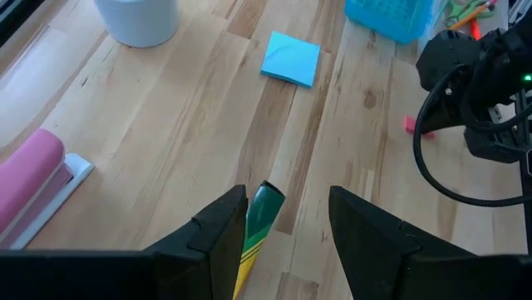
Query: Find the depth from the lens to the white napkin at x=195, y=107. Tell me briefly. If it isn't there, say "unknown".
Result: unknown
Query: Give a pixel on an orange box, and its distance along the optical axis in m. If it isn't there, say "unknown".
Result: unknown
